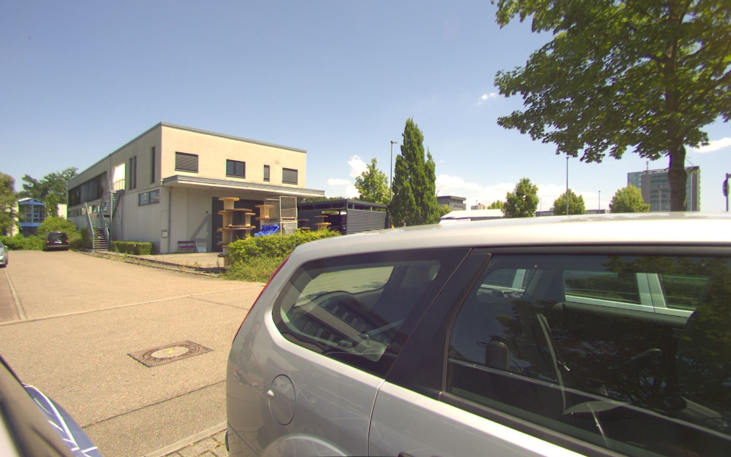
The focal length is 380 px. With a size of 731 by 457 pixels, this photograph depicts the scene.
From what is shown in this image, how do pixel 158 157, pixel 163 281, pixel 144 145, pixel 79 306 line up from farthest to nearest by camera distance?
1. pixel 144 145
2. pixel 158 157
3. pixel 163 281
4. pixel 79 306

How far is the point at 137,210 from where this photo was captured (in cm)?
3090

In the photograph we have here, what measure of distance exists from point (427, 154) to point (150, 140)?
2077cm

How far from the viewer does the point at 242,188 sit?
91.3 ft

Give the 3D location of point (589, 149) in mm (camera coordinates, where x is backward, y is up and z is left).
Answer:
(-10465, 2088, -6324)

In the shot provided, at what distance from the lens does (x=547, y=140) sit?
10.4 m

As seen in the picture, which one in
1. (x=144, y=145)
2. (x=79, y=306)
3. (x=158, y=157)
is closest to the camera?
(x=79, y=306)

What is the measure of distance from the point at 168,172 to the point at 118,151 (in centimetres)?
1311

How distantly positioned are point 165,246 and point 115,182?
53.5 feet

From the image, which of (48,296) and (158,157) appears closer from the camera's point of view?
(48,296)

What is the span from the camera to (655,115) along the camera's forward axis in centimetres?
738

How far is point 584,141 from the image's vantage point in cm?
926

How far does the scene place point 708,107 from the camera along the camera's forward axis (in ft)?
22.6

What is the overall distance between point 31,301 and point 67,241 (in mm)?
34651

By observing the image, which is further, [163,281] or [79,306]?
[163,281]

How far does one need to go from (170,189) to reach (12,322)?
72.2 feet

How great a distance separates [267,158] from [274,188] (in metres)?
4.37

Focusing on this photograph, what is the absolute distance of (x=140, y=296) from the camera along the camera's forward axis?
923 cm

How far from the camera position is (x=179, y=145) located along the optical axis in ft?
90.6

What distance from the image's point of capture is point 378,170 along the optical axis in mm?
35314

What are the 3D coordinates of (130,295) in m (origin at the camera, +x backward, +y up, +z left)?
(-9.35, -1.64, 5.66)

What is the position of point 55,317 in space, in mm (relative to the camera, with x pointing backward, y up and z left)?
(-7302, -1674, 5848)
